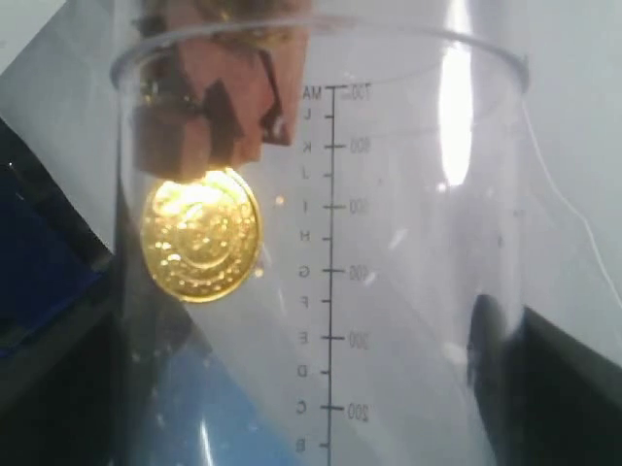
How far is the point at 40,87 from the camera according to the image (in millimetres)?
590

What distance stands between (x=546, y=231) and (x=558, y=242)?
0.062 feet

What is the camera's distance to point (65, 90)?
623 mm

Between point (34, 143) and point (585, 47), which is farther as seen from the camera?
point (34, 143)

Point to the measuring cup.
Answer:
(330, 252)

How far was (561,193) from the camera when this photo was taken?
0.538 meters

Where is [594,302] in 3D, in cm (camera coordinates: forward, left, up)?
(56.7, -33.3, -10.6)

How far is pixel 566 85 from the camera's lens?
0.507 meters

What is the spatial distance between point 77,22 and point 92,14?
0.020m

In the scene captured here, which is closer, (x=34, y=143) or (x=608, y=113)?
(x=608, y=113)

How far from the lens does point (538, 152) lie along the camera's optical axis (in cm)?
52.9

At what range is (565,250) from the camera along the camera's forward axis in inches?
21.82

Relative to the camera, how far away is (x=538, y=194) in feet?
1.779

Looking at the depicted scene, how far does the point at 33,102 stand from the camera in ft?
1.991

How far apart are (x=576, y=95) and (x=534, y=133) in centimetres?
5.5

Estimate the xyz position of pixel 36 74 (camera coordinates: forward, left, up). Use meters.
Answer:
(0.553, 0.312, 0.158)

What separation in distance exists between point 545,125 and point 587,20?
0.357ft
